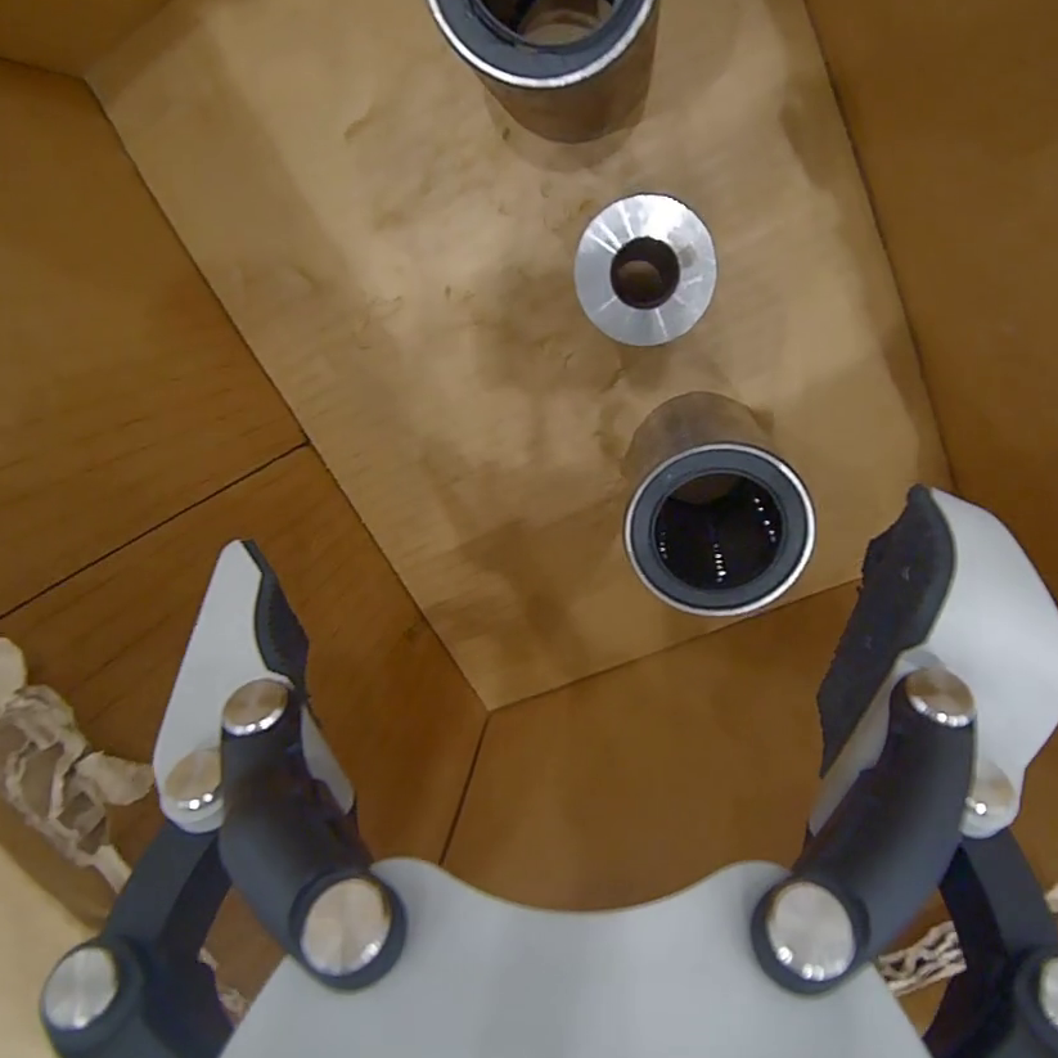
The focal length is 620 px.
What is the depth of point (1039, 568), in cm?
18.6
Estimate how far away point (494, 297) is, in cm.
21.1
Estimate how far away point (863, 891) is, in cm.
6.1
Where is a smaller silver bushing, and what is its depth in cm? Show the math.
Pixel: (647, 269)
Opposite edges: (645, 194), (645, 346)
Span in pixels = 346 - 194 = 152 px
Physical span ≈ 3.8 cm
Depth = focal length · physical span / span in pixels = 620 · 3.8 / 152 = 15.5 cm
